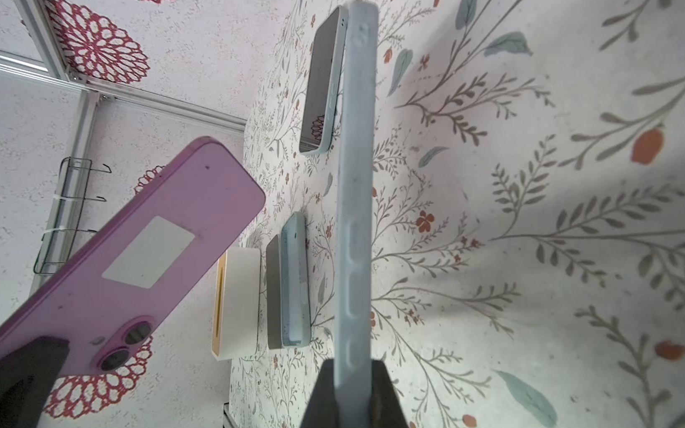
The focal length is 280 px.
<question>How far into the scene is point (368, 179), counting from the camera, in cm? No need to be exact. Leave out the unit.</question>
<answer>8</answer>
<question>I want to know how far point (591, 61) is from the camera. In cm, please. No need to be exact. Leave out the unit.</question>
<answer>11</answer>
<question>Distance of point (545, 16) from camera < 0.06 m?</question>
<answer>Nope</answer>
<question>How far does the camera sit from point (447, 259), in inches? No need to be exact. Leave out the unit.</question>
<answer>6</answer>
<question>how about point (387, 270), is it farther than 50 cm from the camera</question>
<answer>Nope</answer>
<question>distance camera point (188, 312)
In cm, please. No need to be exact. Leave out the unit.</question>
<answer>73</answer>
